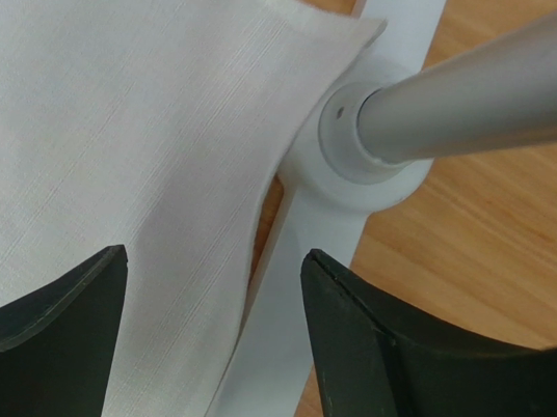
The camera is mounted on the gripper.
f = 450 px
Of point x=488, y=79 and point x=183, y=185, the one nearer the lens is point x=488, y=79.
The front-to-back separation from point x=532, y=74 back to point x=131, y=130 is 80 mm.
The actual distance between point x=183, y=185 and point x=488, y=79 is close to 112 mm.
